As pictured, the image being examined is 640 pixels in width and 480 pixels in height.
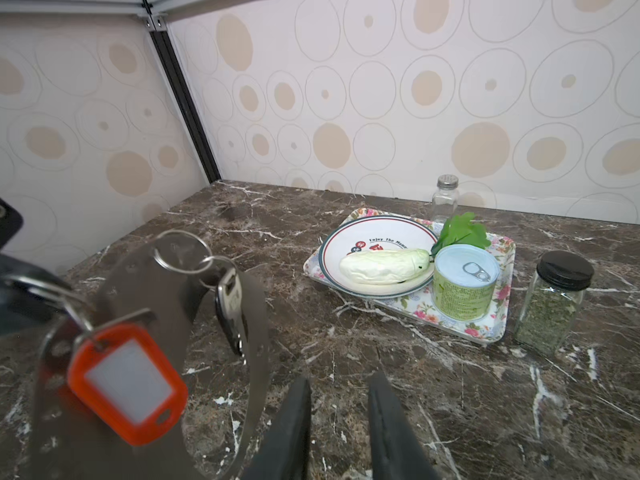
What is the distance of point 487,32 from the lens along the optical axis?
42.1 centimetres

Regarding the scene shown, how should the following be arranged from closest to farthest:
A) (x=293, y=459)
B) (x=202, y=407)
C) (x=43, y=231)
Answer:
1. (x=293, y=459)
2. (x=202, y=407)
3. (x=43, y=231)

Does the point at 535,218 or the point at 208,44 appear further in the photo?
the point at 208,44

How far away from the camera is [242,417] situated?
0.296m

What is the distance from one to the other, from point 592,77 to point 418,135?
276 millimetres

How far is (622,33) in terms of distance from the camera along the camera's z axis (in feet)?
1.142

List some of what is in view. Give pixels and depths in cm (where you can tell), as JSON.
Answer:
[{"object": "tag", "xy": [128, 384], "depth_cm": 9.0}, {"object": "key ring", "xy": [230, 303]}]

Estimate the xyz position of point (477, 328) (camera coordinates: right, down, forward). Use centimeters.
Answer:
(19.8, 10.3, 32.3)

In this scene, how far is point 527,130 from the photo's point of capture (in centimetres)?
46.1

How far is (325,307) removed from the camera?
395 millimetres

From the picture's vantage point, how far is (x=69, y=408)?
8.6 centimetres

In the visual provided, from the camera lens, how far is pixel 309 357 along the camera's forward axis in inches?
13.27

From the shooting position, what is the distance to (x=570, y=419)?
23.8 cm

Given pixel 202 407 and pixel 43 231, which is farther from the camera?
pixel 43 231

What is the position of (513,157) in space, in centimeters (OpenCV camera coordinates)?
(37.6, -14.9, 49.3)

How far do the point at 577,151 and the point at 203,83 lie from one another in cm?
87.0

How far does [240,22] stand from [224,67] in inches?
4.55

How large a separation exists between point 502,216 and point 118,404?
592 mm
